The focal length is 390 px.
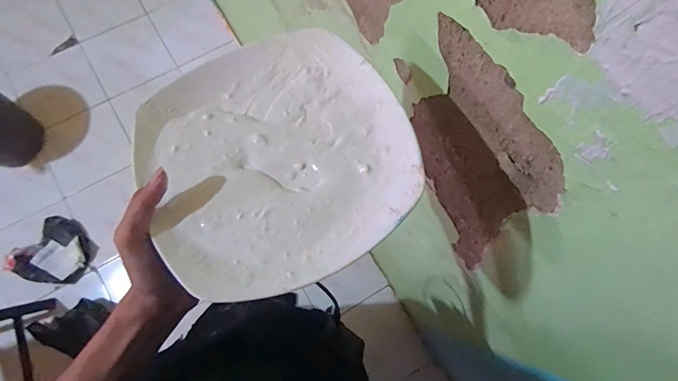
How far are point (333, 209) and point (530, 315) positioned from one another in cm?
34.7

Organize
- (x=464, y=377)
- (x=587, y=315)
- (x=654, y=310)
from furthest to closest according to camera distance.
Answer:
1. (x=464, y=377)
2. (x=587, y=315)
3. (x=654, y=310)

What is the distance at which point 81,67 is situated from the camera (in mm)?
1613

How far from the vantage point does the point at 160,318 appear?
0.347 meters

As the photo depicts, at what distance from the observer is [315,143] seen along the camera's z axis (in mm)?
359

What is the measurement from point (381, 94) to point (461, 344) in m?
1.268

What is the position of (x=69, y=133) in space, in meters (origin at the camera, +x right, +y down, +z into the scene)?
(-1.096, -0.231, 1.633)

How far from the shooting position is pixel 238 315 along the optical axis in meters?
0.540

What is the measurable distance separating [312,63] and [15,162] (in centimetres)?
167.0

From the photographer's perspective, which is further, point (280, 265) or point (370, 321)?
point (370, 321)

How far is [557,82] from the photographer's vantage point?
0.915ft

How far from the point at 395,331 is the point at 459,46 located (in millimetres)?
1242

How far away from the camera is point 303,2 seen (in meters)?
0.678

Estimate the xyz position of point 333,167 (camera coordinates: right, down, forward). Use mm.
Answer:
(-5, -20, 348)

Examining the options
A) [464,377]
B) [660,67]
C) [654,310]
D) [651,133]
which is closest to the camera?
[660,67]

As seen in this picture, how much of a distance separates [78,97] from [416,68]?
1.628m

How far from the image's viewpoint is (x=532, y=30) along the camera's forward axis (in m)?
0.277

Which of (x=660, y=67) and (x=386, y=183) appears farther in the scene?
(x=386, y=183)

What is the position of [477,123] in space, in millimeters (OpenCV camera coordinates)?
(145, -70, 404)

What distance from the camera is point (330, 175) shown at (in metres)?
0.345

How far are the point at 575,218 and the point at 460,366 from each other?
1.214 meters

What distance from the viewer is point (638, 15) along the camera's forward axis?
20.7 cm

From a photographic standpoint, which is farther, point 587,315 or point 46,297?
point 46,297
